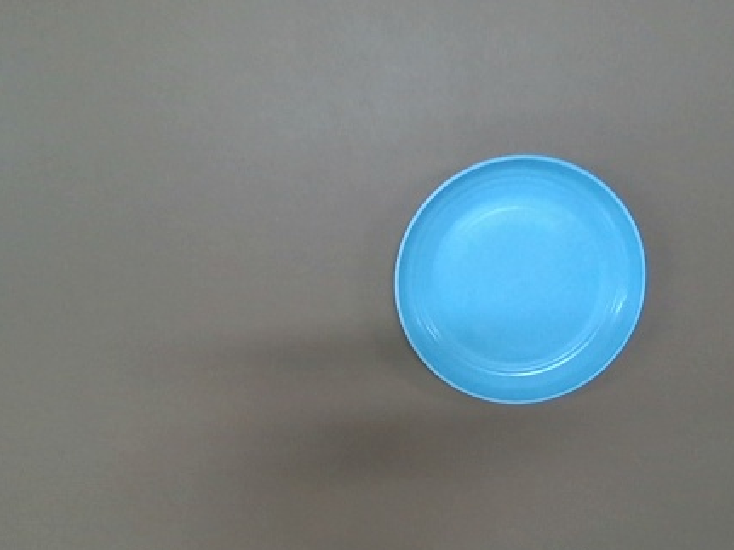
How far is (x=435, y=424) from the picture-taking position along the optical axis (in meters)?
0.555

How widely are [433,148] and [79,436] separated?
1.273ft

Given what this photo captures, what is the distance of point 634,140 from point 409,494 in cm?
34.9

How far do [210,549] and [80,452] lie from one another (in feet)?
0.465

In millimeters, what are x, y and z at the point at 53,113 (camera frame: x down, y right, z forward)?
(-126, -246, 540)

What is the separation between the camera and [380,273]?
1.778 ft

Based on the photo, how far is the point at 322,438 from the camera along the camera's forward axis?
22.15 inches

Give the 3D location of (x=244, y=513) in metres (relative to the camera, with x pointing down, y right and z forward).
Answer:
(0.211, -0.108, 0.576)

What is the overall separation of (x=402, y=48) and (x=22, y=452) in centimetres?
46.8

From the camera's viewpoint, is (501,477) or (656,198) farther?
(501,477)

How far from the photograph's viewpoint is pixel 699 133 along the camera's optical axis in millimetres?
513

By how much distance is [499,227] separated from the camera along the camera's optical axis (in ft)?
1.725

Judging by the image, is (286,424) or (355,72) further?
(286,424)

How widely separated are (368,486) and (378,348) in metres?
0.124

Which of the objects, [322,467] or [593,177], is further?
[322,467]

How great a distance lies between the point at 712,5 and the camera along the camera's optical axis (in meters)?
0.501

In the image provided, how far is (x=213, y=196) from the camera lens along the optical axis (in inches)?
21.33

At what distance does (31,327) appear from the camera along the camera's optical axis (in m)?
0.565

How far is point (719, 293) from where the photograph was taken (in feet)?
1.731

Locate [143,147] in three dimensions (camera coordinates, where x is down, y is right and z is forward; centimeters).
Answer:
(-10.0, -17.6, 53.9)

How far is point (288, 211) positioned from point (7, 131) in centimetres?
23.0
